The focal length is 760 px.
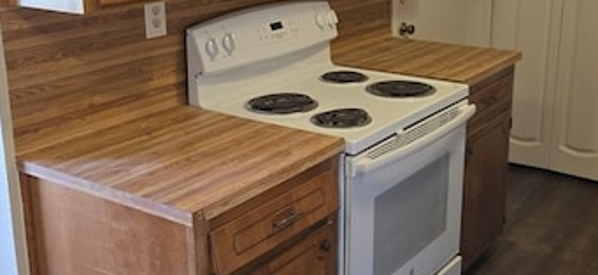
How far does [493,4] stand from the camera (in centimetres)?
370

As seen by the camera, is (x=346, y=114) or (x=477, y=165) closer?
(x=346, y=114)

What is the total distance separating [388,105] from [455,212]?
514 millimetres

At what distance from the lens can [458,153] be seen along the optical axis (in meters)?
2.41

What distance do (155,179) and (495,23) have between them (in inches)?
99.8

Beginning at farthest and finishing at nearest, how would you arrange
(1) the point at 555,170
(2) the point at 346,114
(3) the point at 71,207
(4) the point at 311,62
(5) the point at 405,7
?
(1) the point at 555,170
(5) the point at 405,7
(4) the point at 311,62
(2) the point at 346,114
(3) the point at 71,207

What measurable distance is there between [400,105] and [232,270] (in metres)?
0.80

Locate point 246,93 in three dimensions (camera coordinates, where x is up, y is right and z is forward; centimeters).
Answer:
(13, -16, 232)

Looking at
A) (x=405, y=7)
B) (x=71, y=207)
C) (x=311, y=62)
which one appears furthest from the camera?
(x=405, y=7)

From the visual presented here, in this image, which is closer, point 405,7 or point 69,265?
point 69,265

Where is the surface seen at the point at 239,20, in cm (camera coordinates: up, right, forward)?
(35, -18, 228)

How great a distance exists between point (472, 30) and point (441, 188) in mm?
1605

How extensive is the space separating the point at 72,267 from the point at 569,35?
2.62m

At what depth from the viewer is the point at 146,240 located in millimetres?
1594

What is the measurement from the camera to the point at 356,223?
1.97 metres

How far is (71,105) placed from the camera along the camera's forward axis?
1.92 metres

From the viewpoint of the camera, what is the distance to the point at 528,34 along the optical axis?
3648 mm

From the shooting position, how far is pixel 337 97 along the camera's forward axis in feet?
7.56

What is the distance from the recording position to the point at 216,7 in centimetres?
227

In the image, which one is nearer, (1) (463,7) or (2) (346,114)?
(2) (346,114)

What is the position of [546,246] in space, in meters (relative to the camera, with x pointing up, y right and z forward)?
(-0.44, 1.00, 3.12)

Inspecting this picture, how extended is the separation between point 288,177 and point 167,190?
289mm

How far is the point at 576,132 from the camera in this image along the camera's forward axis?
3.66 meters
